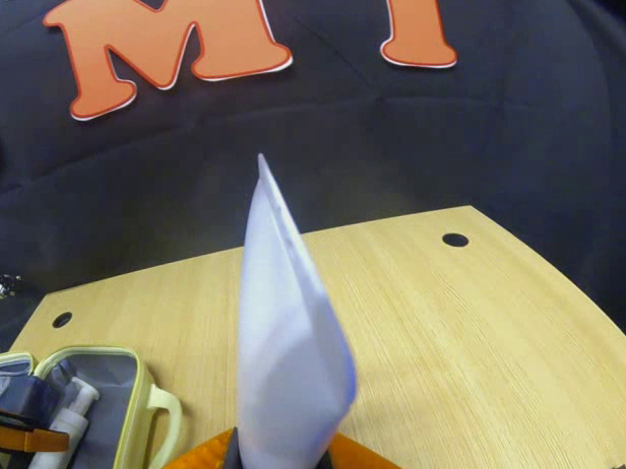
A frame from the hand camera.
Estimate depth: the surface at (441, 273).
Maybe 54.5 cm.
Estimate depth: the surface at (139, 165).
Maybe 50.8 cm.
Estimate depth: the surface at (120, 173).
Maybe 50.4 cm.
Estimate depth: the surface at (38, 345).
Maybe 46.5 cm.
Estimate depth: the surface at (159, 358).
Maybe 43.1 cm.
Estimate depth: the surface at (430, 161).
Maybe 65.2 cm.
